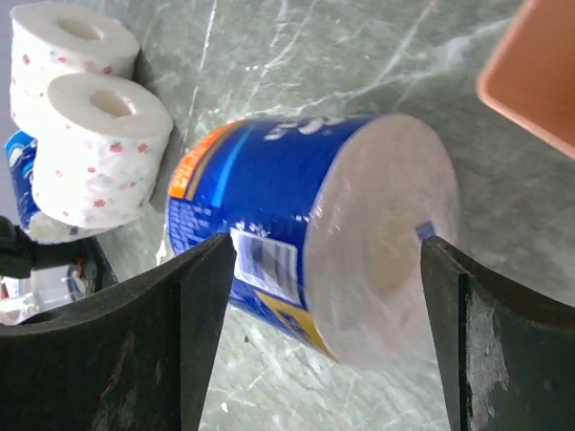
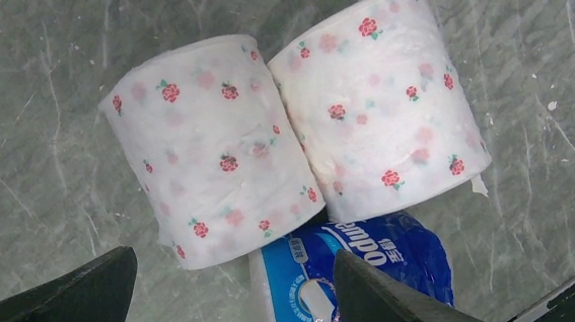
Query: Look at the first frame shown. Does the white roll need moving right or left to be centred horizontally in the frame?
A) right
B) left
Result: A)
